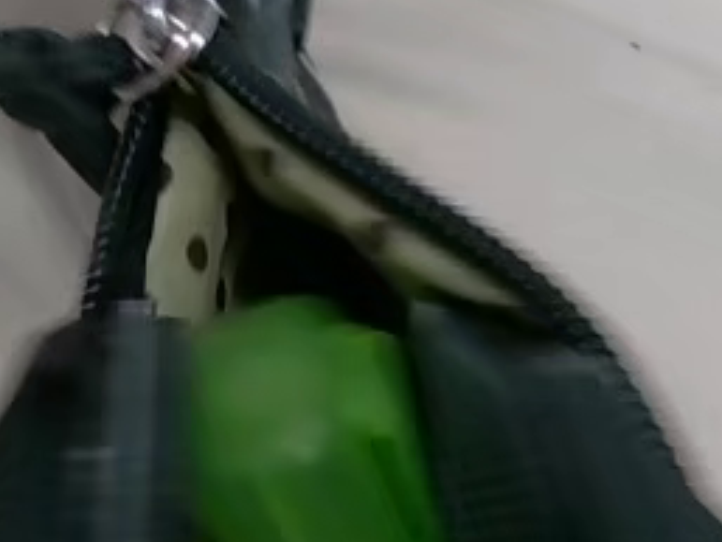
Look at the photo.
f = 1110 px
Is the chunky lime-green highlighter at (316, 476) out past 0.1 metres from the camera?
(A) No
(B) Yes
A
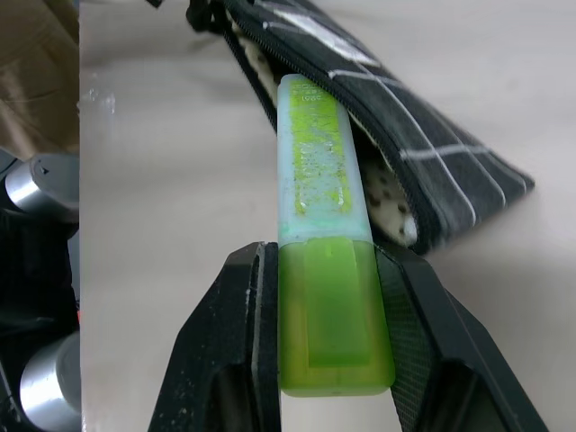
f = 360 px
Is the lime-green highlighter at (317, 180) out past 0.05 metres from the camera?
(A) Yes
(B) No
A
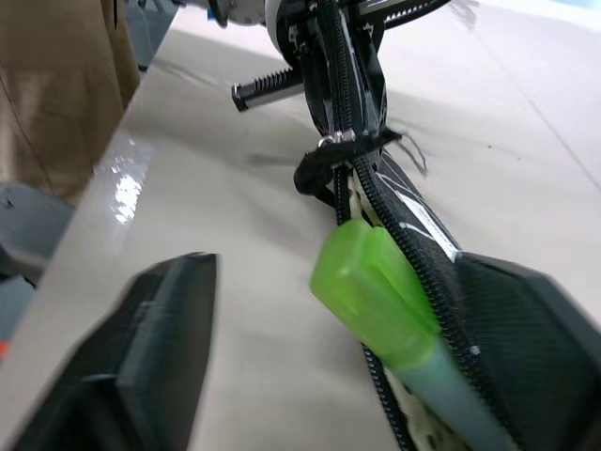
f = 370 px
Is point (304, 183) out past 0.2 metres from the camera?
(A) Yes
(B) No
B
